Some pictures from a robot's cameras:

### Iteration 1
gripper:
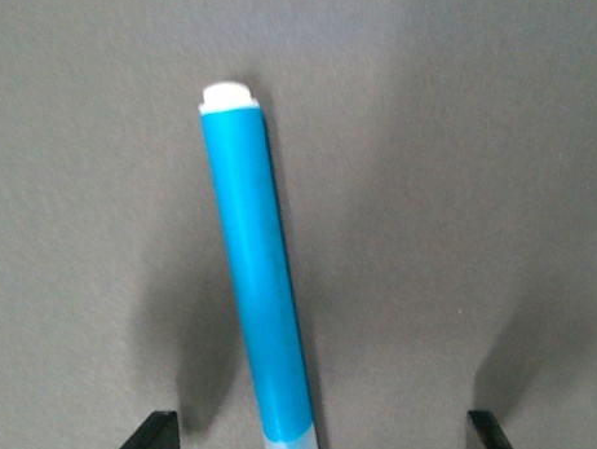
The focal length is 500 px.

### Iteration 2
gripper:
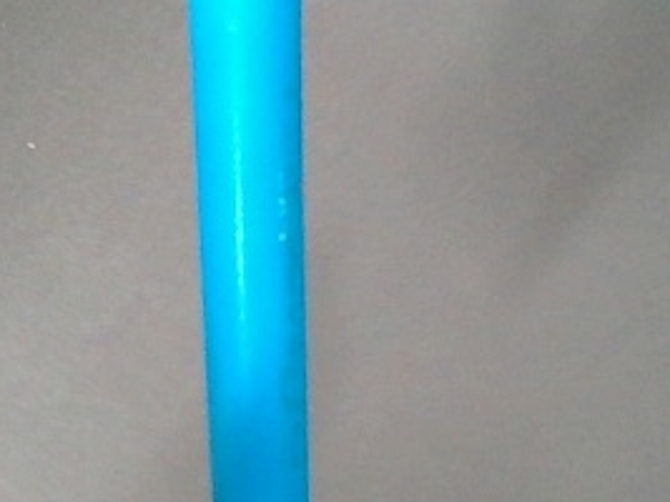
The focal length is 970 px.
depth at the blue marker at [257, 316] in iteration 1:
5.2 inches
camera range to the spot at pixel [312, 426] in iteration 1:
5.6 inches
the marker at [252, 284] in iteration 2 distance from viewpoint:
5.2 inches
